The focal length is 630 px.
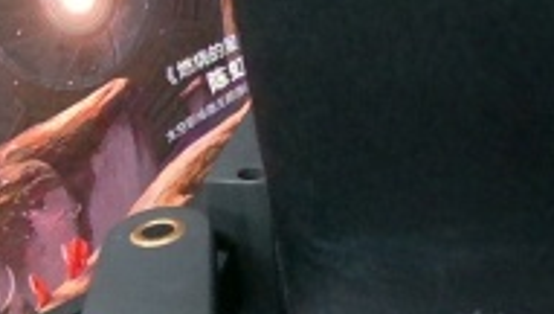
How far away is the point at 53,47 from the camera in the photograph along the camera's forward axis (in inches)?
6.72

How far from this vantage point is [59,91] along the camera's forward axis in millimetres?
175

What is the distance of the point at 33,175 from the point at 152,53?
4.6 cm

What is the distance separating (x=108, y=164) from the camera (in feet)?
0.623

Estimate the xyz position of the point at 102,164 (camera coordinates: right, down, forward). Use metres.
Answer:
(-0.047, 0.002, 0.189)

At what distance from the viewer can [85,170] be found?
0.608 ft

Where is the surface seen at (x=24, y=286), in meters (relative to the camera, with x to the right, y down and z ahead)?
(-0.062, 0.032, 0.177)

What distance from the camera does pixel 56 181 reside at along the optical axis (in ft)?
0.587

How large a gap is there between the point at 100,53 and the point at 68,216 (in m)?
0.044

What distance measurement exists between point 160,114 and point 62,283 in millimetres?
53

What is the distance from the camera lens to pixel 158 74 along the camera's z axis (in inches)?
7.71

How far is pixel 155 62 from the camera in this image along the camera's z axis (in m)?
0.194

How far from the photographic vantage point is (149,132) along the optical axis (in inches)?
7.81

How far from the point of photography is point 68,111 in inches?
7.00

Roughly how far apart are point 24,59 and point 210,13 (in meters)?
0.059

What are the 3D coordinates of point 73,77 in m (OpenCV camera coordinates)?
(-0.052, -0.021, 0.176)
